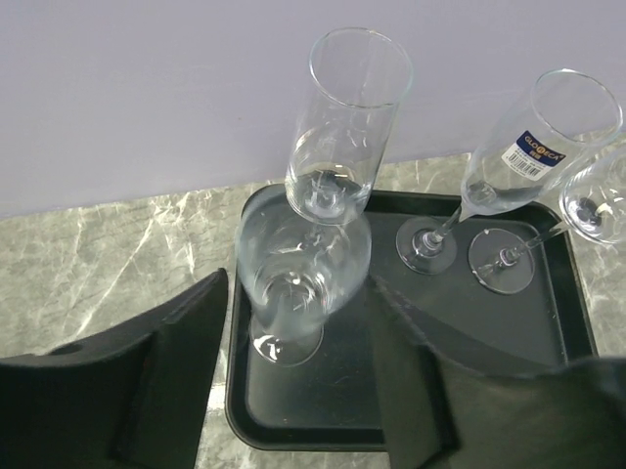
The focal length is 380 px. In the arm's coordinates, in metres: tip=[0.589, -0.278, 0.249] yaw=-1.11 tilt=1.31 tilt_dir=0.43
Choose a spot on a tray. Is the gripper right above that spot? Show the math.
Tray: at (316, 405)
Where the gripper would land: (276, 354)
Gap right in the image ≈ 0.037 m
Gap up in the image ≈ -0.043 m
Image right, in the arm's axes = (cos(yaw), sin(yaw)) = (cos(-1.11), sin(-1.11)) = (0.445, -0.896)
Image up, in the arm's axes = (-sin(yaw), cos(yaw)) = (0.896, 0.445)
Move = gap right × image right + gap up × image up = 0.037 × (0.445, -0.896) + (-0.043) × (0.896, 0.445) = (-0.022, -0.052) m
New position = tip + move = (0.589, -0.278) + (-0.022, -0.052) = (0.567, -0.330) m
Distance to move = √((-0.022)² + (-0.052)²) = 0.056 m
Lined up (within 0.02 m)? 0.056 ≥ 0.02, so no
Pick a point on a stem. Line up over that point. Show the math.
Stem: at (510, 254)
Where the gripper would land: (276, 354)
Gap right in the image ≈ 0.238 m
Gap up in the image ≈ 0.106 m
Image right, in the arm's axes = (cos(yaw), sin(yaw)) = (cos(-1.11), sin(-1.11)) = (0.445, -0.896)
Image up, in the arm's axes = (-sin(yaw), cos(yaw)) = (0.896, 0.445)
Move = gap right × image right + gap up × image up = 0.238 × (0.445, -0.896) + 0.106 × (0.896, 0.445) = (0.201, -0.166) m
New position = tip + move = (0.589, -0.278) + (0.201, -0.166) = (0.790, -0.444) m
Distance to move = √(0.201² + (-0.166)²) = 0.261 m
Lined up to begin with (within 0.02 m)? 0.261 ≥ 0.02, so no
